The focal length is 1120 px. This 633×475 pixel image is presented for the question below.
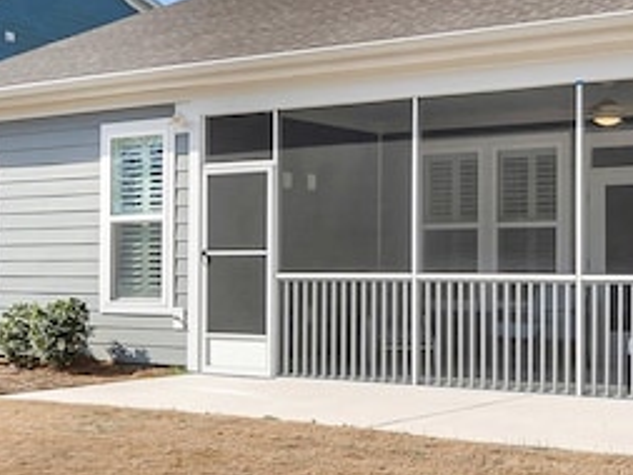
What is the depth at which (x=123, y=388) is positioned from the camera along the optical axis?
31.2 feet

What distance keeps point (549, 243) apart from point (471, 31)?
4.67m

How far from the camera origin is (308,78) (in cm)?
984

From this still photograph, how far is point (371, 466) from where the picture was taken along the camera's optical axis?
5.77 m

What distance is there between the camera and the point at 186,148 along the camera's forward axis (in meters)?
10.8

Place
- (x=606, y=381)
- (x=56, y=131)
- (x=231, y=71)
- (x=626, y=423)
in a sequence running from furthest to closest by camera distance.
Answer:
(x=56, y=131), (x=231, y=71), (x=606, y=381), (x=626, y=423)

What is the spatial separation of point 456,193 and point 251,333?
4.10 metres

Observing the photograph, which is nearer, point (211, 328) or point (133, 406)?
point (133, 406)

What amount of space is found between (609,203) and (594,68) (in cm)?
438

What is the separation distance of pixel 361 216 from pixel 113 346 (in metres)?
3.13

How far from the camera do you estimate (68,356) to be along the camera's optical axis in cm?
1131

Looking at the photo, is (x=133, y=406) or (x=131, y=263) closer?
(x=133, y=406)

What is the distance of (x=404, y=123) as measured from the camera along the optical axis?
1273cm

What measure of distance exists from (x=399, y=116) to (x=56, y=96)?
140 inches

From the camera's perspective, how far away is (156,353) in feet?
36.5

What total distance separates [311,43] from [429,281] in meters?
2.30

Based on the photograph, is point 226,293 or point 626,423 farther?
point 226,293

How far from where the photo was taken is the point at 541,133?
1270 centimetres

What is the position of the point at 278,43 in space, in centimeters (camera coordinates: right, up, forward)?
(-32, 174, 1010)

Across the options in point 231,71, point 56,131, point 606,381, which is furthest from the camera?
point 56,131

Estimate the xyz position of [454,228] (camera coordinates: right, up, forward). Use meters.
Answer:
(1.68, 0.11, 13.52)

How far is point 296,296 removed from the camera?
10.2 meters

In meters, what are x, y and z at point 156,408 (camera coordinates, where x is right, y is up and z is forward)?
(-1.11, -1.21, 8.18)
